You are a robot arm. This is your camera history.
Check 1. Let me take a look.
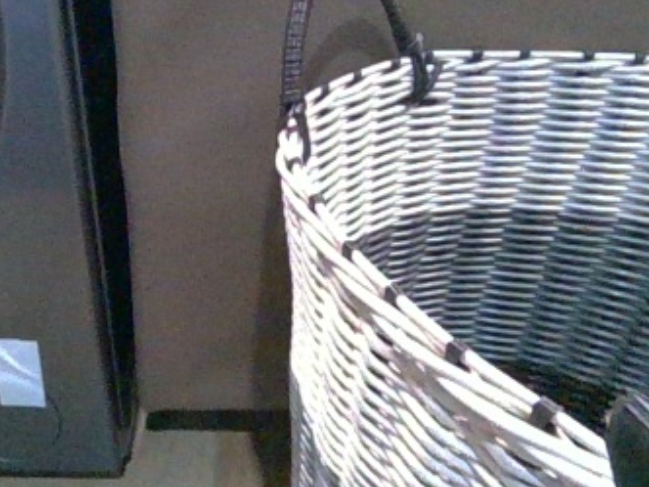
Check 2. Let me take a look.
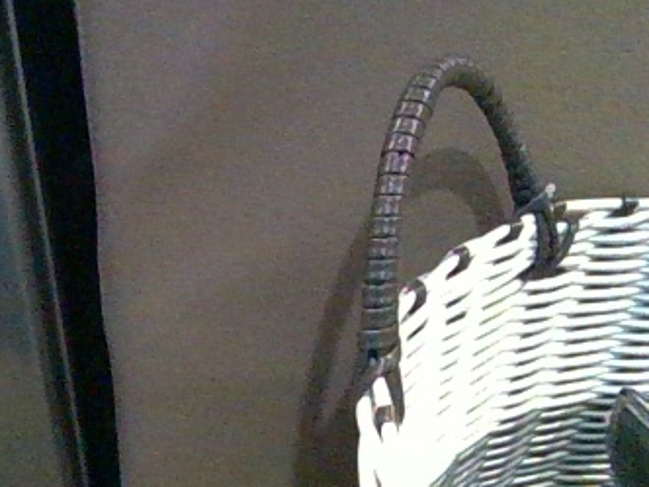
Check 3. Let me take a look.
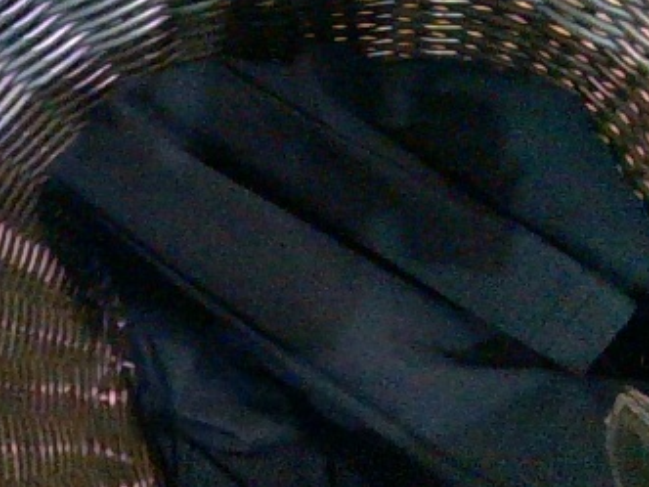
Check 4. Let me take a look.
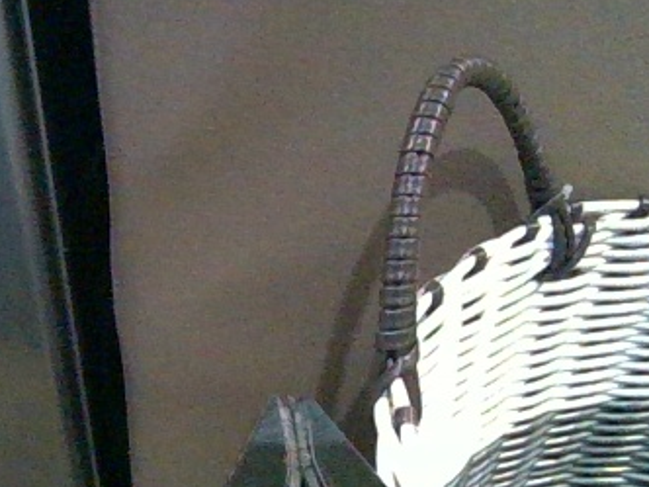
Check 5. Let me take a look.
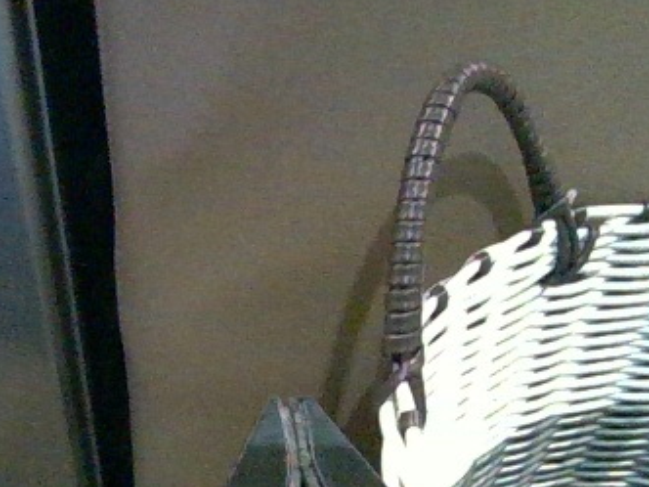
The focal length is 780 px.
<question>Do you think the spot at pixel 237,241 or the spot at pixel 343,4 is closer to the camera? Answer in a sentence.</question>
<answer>The spot at pixel 343,4 is closest.</answer>
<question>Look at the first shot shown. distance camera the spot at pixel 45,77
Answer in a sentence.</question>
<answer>I'd estimate 18.4 inches.</answer>
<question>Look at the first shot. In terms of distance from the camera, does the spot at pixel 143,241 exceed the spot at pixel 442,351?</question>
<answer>Yes.</answer>
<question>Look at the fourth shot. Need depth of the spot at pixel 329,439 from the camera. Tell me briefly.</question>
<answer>3.5 inches.</answer>
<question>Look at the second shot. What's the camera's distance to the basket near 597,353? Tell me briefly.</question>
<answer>16.5 inches, roughly.</answer>
